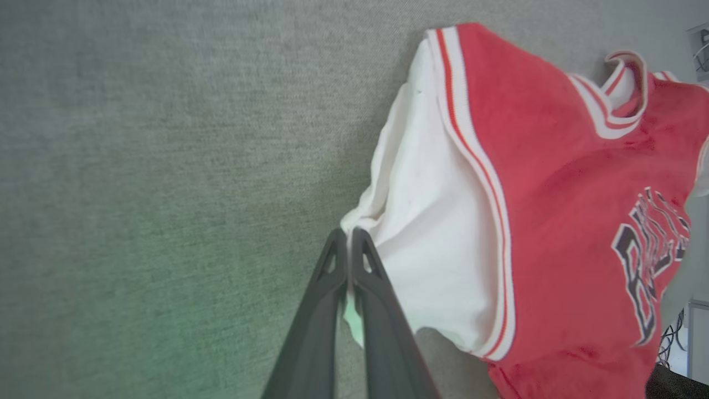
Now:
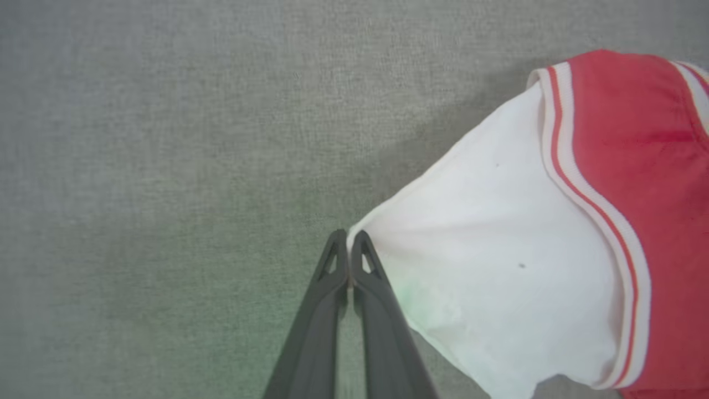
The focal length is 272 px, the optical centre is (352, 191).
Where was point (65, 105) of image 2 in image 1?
out of view
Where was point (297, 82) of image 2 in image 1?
out of view
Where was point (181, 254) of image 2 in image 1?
out of view
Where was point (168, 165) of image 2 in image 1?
out of view
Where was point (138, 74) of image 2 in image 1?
out of view
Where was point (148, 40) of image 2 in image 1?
out of view
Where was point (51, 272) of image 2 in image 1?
out of view
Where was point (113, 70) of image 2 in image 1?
out of view
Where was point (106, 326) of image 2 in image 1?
out of view
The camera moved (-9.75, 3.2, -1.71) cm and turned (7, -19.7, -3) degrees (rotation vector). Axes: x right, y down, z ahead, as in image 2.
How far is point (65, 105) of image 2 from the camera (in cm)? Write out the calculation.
Match in image 1: out of view, so can't triangulate
Depth ~ 14.3 cm
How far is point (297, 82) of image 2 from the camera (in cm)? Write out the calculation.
Match in image 1: out of view, so can't triangulate
Depth ~ 14.3 cm
